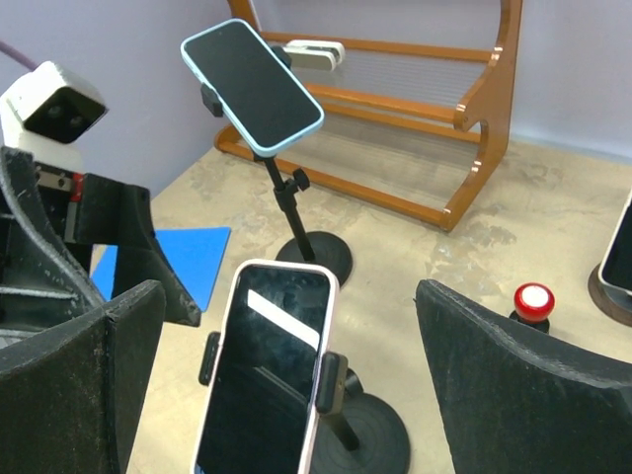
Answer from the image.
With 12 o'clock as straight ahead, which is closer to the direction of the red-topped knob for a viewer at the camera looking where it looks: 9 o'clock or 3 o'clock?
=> 3 o'clock.
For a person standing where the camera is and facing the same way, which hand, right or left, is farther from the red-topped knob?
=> Left.
